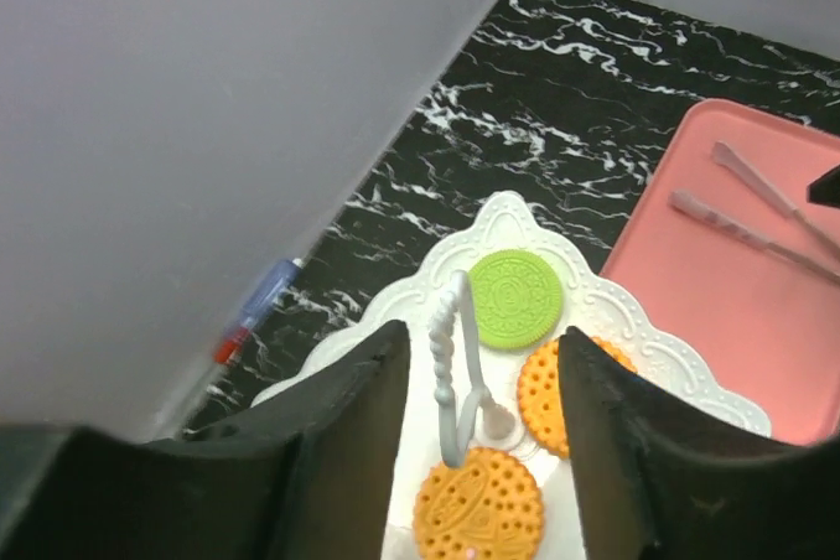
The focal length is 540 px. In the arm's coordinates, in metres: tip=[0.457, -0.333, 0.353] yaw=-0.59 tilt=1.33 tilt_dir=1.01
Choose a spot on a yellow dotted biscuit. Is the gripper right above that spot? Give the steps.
Yellow dotted biscuit: at (478, 503)
Going straight down, the gripper lands at: (505, 390)
Offset right in the picture ≈ -0.010 m
Offset up in the picture ≈ -0.041 m
Picture right, in the arm's axes = (cos(yaw), sin(yaw)) = (cos(-0.59), sin(-0.59)) = (0.831, -0.556)
Picture up, in the arm's axes = (-sin(yaw), cos(yaw)) = (0.556, 0.831)
Move = offset right * picture right + offset up * picture up = -0.010 * (0.831, -0.556) + (-0.041) * (0.556, 0.831) = (-0.031, -0.029) m
Target = tip + move = (0.457, -0.333) + (-0.031, -0.029) = (0.426, -0.362) m
Distance to move = sqrt((-0.031)^2 + (-0.029)^2) = 0.042 m
Lined up (within 0.02 m)? 0.042 >= 0.02, so no
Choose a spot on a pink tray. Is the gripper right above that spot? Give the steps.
Pink tray: at (774, 325)
Going straight down, the gripper lands at: (505, 390)
Offset right in the picture ≈ 0.213 m
Offset up in the picture ≈ 0.109 m
Picture right, in the arm's axes = (cos(yaw), sin(yaw)) = (cos(-0.59), sin(-0.59)) = (0.831, -0.556)
Picture up, in the arm's axes = (-sin(yaw), cos(yaw)) = (0.556, 0.831)
Move = offset right * picture right + offset up * picture up = 0.213 * (0.831, -0.556) + 0.109 * (0.556, 0.831) = (0.238, -0.028) m
Target = tip + move = (0.457, -0.333) + (0.238, -0.028) = (0.695, -0.361) m
Distance to move = sqrt(0.238^2 + (-0.028)^2) = 0.240 m
Lined up (within 0.02 m)? 0.240 >= 0.02, so no
